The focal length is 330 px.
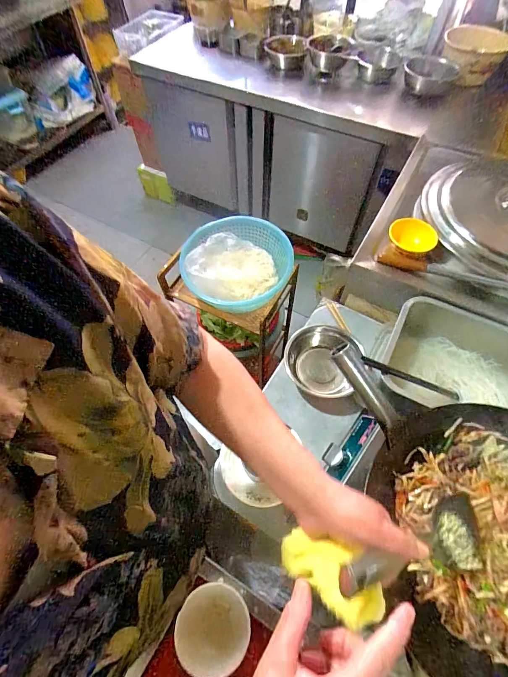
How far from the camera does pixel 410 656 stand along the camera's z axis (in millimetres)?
534

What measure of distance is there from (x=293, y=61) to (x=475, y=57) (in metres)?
0.66

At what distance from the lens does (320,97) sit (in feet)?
4.82

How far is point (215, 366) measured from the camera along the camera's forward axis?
1.267 feet

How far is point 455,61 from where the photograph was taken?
1.22 meters

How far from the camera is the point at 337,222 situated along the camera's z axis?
1644mm

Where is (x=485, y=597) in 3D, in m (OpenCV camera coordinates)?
(0.322, 0.360, 0.460)

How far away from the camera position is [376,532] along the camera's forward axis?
32.6cm

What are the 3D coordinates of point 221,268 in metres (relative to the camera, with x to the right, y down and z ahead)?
(-0.095, -0.202, 0.957)

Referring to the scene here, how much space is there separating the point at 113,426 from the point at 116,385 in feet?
0.09

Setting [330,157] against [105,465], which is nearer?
[105,465]

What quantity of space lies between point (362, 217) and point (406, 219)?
74.5cm

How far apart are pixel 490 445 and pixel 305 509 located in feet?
1.27

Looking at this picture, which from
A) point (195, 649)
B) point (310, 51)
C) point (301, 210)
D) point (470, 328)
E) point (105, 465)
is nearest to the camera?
point (105, 465)

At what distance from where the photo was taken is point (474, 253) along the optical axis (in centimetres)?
79.0

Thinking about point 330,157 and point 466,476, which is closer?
point 466,476

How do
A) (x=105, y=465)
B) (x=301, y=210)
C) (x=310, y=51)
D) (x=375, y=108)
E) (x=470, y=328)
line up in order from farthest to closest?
(x=301, y=210) > (x=375, y=108) > (x=310, y=51) > (x=470, y=328) > (x=105, y=465)

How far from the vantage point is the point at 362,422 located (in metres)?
0.72

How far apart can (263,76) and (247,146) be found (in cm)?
32.1

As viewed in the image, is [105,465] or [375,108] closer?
[105,465]

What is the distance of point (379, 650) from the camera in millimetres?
248

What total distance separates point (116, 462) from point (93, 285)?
125mm

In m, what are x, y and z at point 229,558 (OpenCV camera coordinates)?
(-0.048, 0.440, 0.660)
